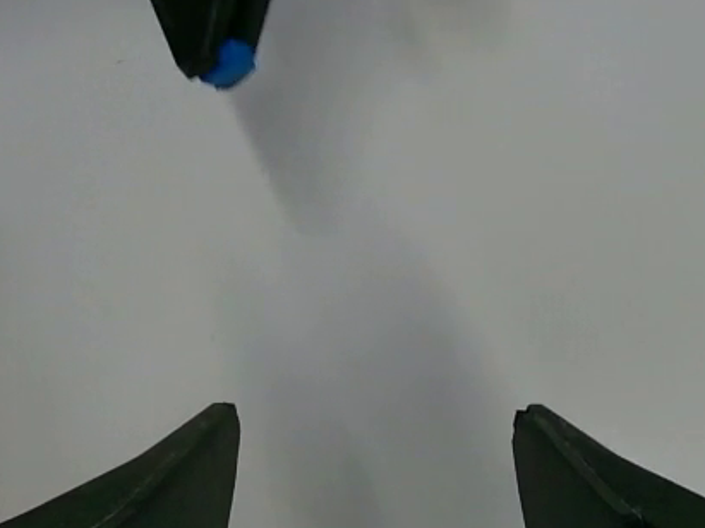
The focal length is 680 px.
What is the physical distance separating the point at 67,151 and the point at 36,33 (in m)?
0.104

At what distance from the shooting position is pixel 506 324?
34.7 cm

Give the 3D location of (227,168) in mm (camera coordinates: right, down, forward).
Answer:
(-75, -57, 420)

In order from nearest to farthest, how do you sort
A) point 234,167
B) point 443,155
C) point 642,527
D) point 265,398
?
point 642,527 < point 265,398 < point 443,155 < point 234,167

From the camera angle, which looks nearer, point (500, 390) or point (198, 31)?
point (198, 31)

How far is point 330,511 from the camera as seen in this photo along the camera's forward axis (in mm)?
333

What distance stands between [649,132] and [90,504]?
0.354 m

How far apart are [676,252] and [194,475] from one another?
30.0 cm

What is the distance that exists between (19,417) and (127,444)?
7.3 centimetres

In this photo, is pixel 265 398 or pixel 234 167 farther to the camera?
pixel 234 167

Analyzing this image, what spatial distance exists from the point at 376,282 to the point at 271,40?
0.592 feet

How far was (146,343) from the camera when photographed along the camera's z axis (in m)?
0.390

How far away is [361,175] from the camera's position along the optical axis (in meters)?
0.397

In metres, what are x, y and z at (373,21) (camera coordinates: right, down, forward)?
(0.013, -0.150, 0.433)

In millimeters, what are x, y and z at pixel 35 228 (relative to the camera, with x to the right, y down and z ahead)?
(-199, -21, 436)

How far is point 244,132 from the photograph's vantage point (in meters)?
0.426

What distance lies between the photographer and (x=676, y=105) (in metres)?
0.368

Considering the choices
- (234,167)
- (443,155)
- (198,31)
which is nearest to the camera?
(198,31)

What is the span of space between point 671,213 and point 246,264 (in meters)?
0.234

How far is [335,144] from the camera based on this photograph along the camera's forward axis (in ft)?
1.339

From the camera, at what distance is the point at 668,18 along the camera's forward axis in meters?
0.388

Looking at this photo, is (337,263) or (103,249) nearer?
(337,263)

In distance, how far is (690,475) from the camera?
0.989 ft
